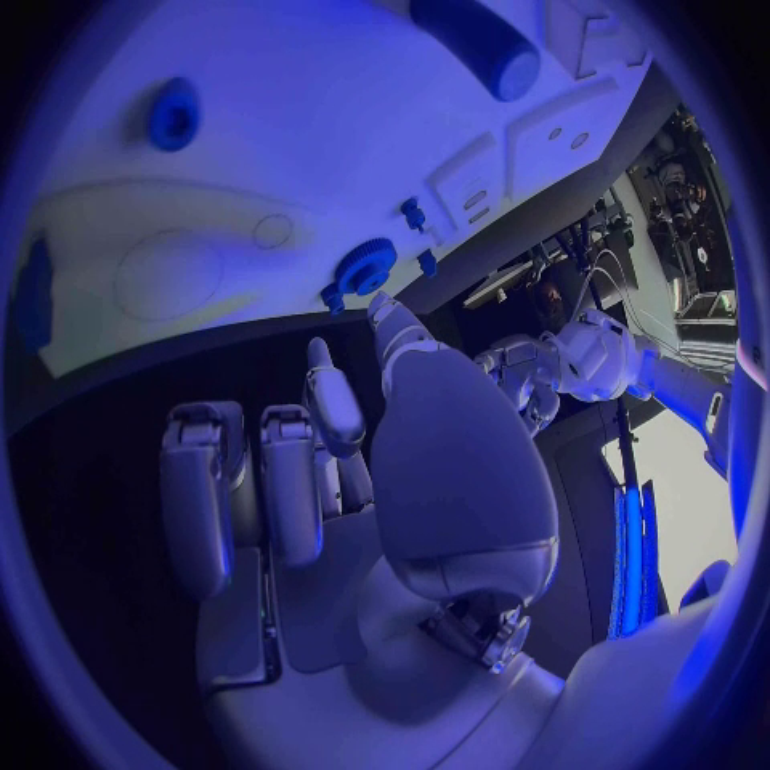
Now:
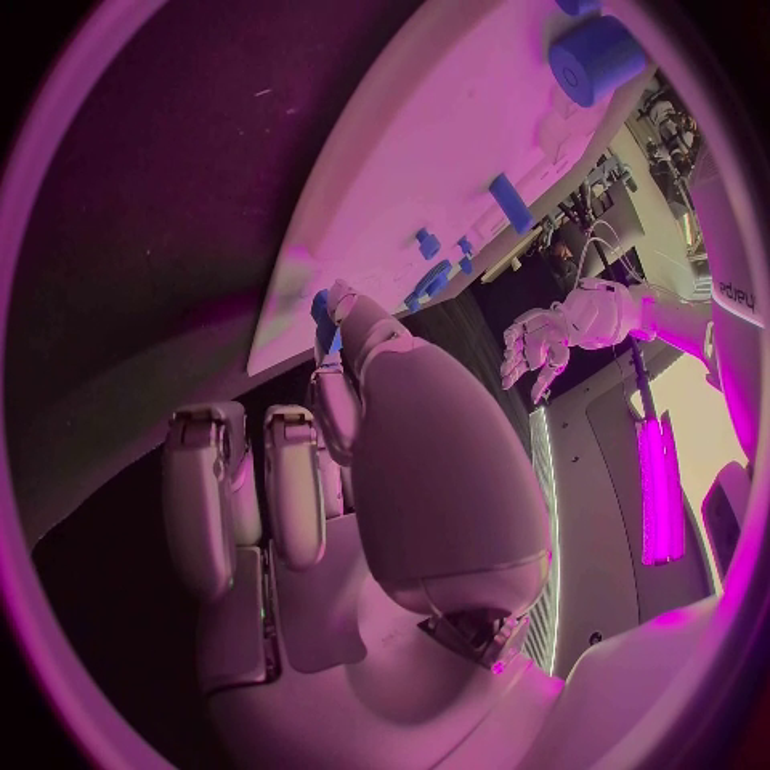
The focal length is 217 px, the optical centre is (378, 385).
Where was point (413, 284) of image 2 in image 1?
[332, 261]
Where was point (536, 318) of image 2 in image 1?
[520, 347]
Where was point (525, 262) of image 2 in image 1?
[511, 295]
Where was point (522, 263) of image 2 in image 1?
[507, 296]
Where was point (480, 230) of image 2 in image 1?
[446, 188]
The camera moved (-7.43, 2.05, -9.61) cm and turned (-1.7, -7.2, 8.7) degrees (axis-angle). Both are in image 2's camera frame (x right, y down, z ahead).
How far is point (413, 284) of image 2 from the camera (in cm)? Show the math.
Same point in image 1: (332, 261)
Lens distortion: too large to triangulate
Estimated depth ≈ 26.6 cm
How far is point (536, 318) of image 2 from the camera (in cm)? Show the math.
Same point in image 1: (520, 347)
Lens distortion: too large to triangulate
Estimated depth ≈ 32.2 cm
